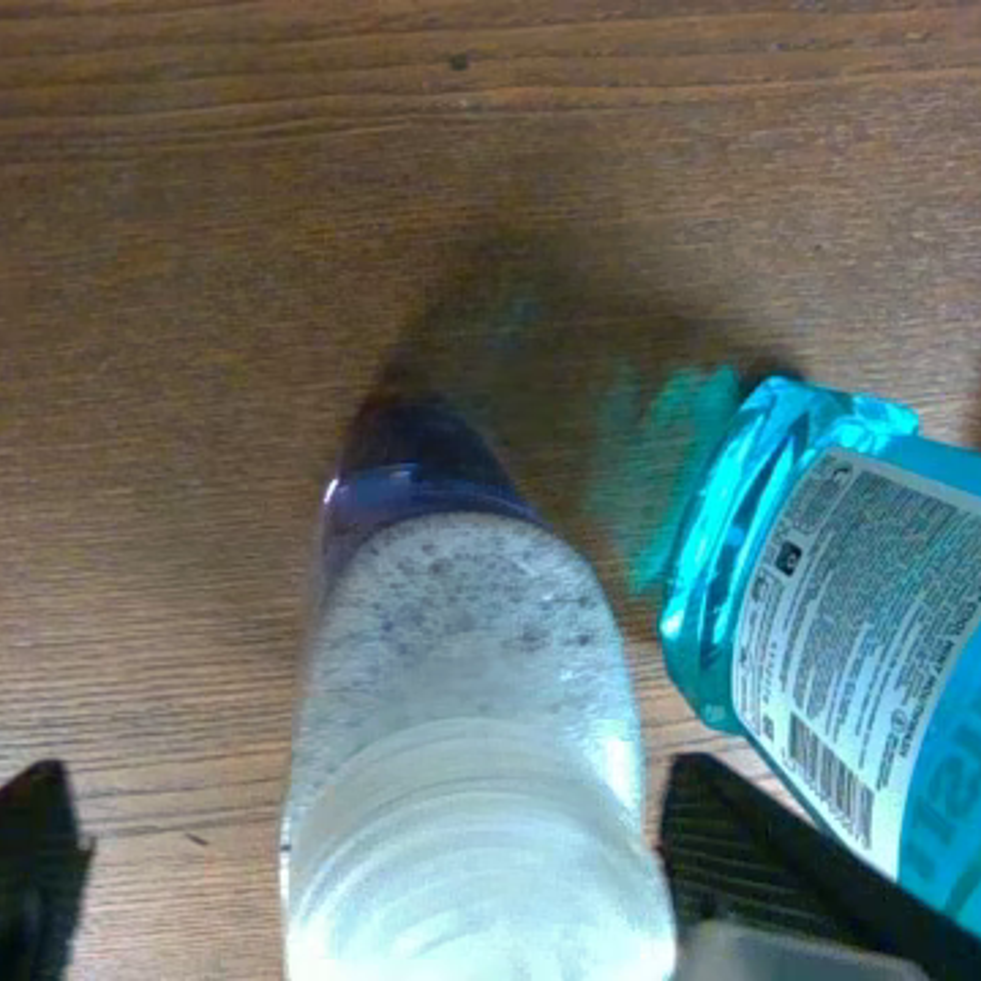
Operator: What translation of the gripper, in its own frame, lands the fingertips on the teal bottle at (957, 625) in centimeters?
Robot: right by 7.8 cm / up by 0.4 cm / forward by 2.8 cm
